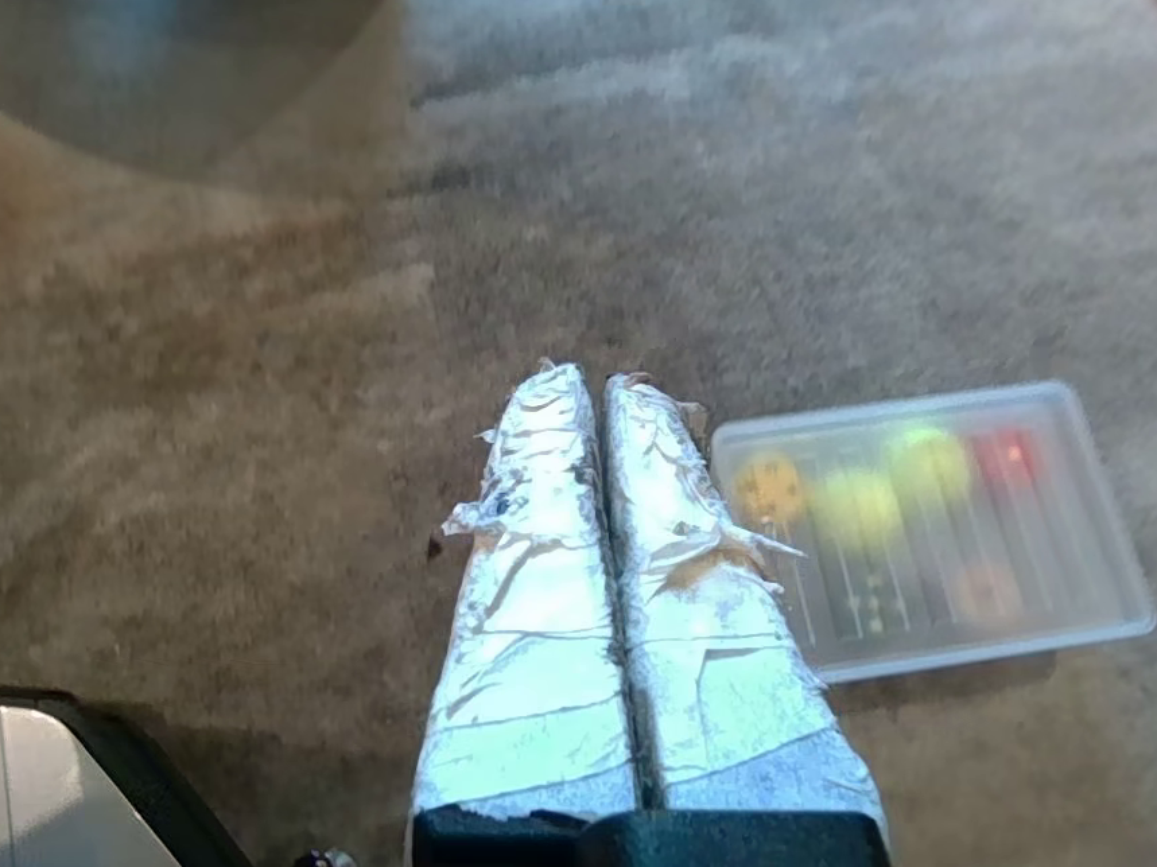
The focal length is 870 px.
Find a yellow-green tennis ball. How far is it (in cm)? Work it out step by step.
Location: (854, 496)
Endpoints: (812, 509), (899, 509)
Apparent span = 899 - 812 = 87 px
Actual span ~ 6.2 cm
Depth = focal length * actual span / apparent span = 870 * 6.2 / 87 = 62.0 cm
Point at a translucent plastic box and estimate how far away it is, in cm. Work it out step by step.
Location: (938, 496)
Endpoints: (912, 401), (952, 664)
Apparent span = sqrt((952 - 912)**2 + (664 - 401)**2) = 266 px
Actual span ~ 19.3 cm
Depth = focal length * actual span / apparent span = 870 * 19.3 / 266 = 63.1 cm
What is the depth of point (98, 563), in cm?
66.4
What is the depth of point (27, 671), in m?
0.639
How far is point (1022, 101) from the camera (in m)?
0.799
